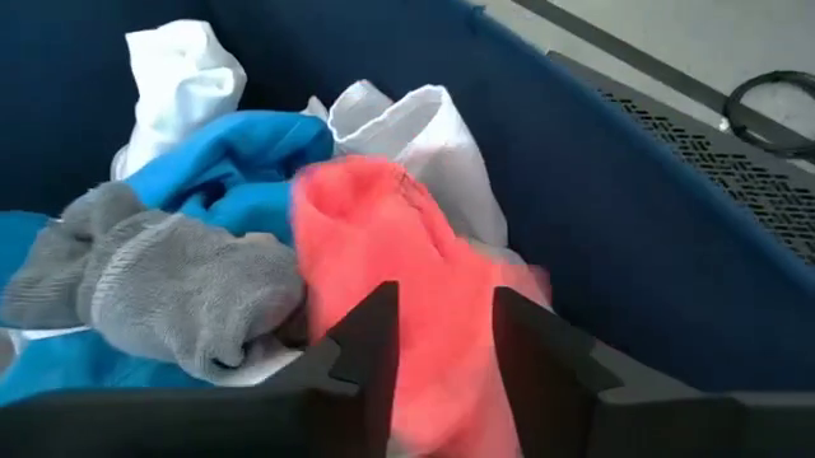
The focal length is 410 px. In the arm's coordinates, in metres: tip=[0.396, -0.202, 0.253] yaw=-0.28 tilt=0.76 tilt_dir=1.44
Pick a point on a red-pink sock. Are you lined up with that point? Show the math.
Red-pink sock: pixel (381, 266)
Going straight down, the gripper lands at: (452, 317)
Gap right in the picture ≈ -0.021 m
Gap up in the picture ≈ 0.016 m
Picture right, in the arm's axes = (cos(yaw), sin(yaw)) = (cos(-0.28), sin(-0.28)) = (0.961, -0.276)
Picture up, in the arm's axes = (-sin(yaw), cos(yaw)) = (0.276, 0.961)
Move = gap right × picture right + gap up × picture up = -0.021 × (0.961, -0.276) + 0.016 × (0.276, 0.961) = (-0.016, 0.021) m
Goal = tip + move = (0.396, -0.202) + (-0.016, 0.021) = (0.380, -0.181) m
Distance to move = √((-0.016)² + 0.021²) = 0.026 m
Lined up (within 0.02 m)? 0.026 ≥ 0.02, so no
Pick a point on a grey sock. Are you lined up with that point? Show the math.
Grey sock: pixel (152, 293)
Going straight down, the gripper lands at: (452, 317)
Gap right in the picture ≈ -0.094 m
Gap up in the picture ≈ 0.006 m
Picture right, in the arm's axes = (cos(yaw), sin(yaw)) = (cos(-0.28), sin(-0.28)) = (0.961, -0.276)
Picture up, in the arm's axes = (-sin(yaw), cos(yaw)) = (0.276, 0.961)
Move = gap right × picture right + gap up × picture up = -0.094 × (0.961, -0.276) + 0.006 × (0.276, 0.961) = (-0.089, 0.032) m
Goal = tip + move = (0.396, -0.202) + (-0.089, 0.032) = (0.307, -0.170) m
Distance to move = √((-0.089)² + 0.032²) = 0.095 m
Lined up (within 0.02 m)? 0.095 ≥ 0.02, so no
